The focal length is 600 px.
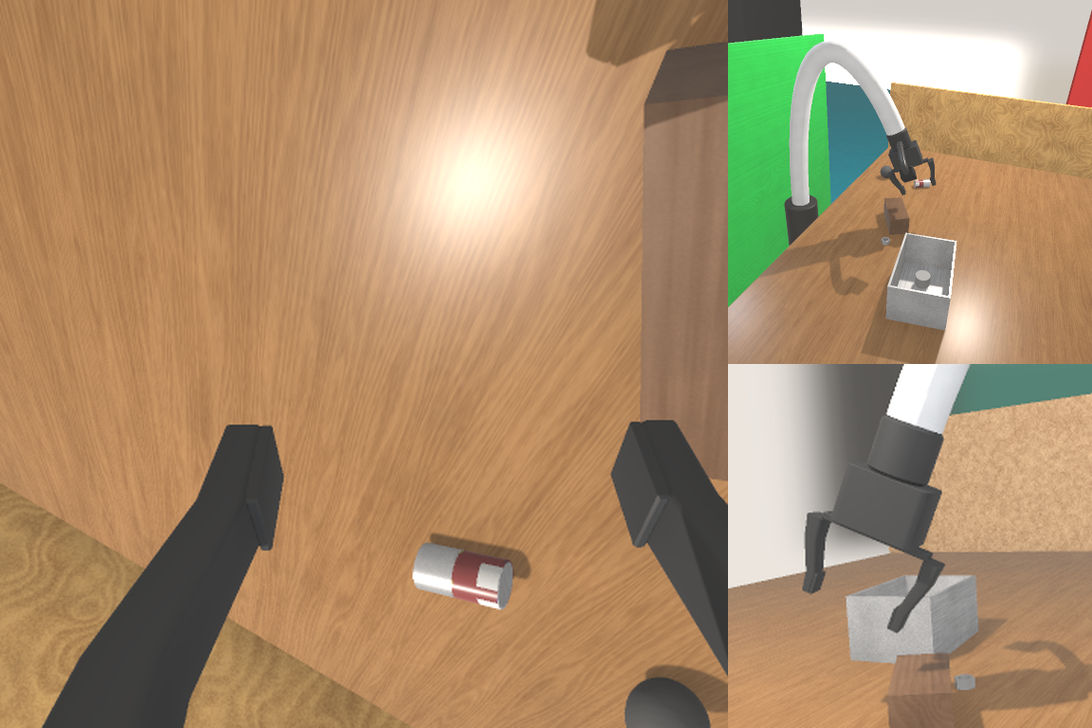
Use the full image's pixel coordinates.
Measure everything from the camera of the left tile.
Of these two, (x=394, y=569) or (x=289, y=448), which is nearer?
(x=289, y=448)

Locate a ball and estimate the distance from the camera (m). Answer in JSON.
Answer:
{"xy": [664, 705], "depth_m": 0.305}

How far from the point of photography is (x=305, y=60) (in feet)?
0.671

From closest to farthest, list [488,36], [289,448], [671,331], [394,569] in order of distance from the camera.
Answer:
1. [671,331]
2. [488,36]
3. [289,448]
4. [394,569]

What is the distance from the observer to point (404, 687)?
0.514 meters

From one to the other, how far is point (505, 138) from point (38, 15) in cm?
19.4

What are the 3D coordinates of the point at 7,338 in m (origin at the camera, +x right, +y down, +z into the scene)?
(-0.250, -0.018, 0.438)

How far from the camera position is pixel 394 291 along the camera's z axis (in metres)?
0.248

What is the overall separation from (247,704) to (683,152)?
586mm

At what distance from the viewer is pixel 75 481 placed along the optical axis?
55.6 centimetres

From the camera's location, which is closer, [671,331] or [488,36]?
[671,331]

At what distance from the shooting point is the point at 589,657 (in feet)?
1.160

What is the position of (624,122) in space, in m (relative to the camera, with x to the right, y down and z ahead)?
(0.075, -0.070, 0.170)

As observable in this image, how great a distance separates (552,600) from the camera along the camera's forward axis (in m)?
0.334

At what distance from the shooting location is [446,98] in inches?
7.46

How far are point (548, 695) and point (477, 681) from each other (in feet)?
0.186

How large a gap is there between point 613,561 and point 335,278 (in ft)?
0.631

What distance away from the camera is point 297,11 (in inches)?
7.69

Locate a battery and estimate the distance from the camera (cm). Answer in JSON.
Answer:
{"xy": [462, 575], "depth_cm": 32.2}
